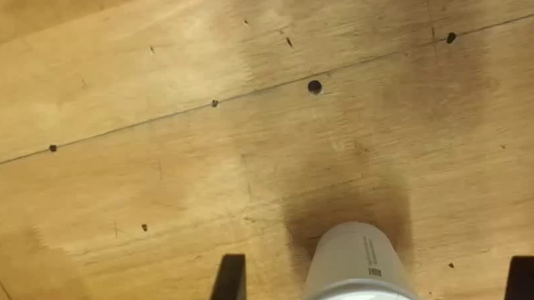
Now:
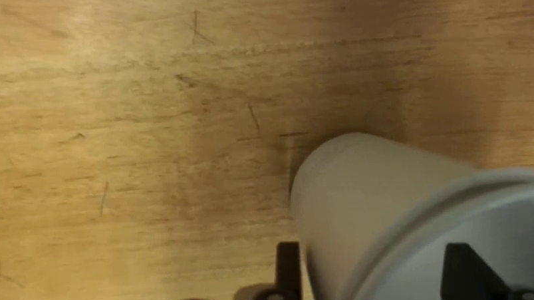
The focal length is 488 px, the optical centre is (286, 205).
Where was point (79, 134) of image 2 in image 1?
[199, 255]
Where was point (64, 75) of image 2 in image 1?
[187, 227]
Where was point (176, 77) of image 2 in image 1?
[244, 219]
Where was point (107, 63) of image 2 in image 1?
[207, 218]
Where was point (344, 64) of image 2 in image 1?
[335, 196]
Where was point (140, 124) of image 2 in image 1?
[229, 245]
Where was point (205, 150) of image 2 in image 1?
[267, 253]
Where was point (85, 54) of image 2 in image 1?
[195, 215]
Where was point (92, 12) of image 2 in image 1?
[196, 195]
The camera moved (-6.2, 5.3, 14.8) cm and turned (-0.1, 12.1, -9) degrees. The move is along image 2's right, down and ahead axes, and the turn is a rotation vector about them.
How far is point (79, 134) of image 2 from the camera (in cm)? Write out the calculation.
Same point in image 1: (199, 255)
Lens distortion: small
Corrected for the turn = (199, 255) rotated by (0.1, -12.1, 9) degrees = (80, 234)
Disparity in y = 234 - 134 = 100 px
Pixels from centre = 234 - 205 = 29 px
Depth = (focal length * move down - pixels from centre * move ahead) / disparity = (488 * 5.3 - 29 * 14.8) / 100 = (2586.4 - 429.2) / 100 = 2157.2 / 100 = 21.6 cm
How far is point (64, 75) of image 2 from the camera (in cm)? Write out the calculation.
Same point in image 1: (187, 227)
Lens distortion: small
Corrected for the turn = (187, 227) rotated by (0.1, -12.1, 9) degrees = (71, 202)
Disparity in y = 202 - 75 = 127 px
Pixels from centre = 202 - 205 = -3 px
Depth = (focal length * move down - pixels from centre * move ahead) / disparity = (488 * 5.3 - (-3) * 14.8) / 127 = (2586.4 - (-44.4)) / 127 = 2630.8 / 127 = 20.7 cm
